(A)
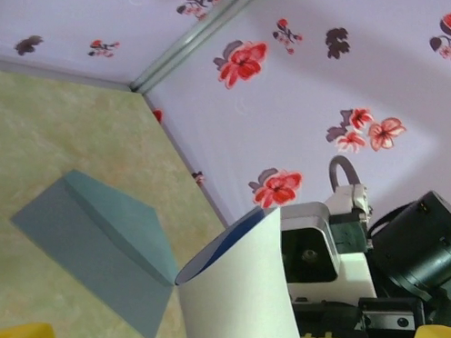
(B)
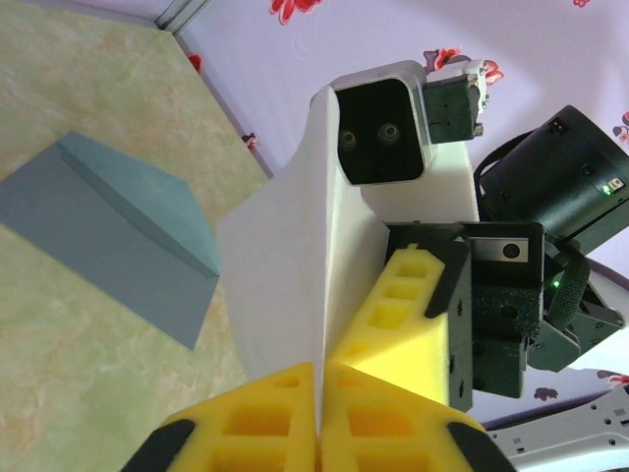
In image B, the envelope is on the left.
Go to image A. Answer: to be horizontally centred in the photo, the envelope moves right.
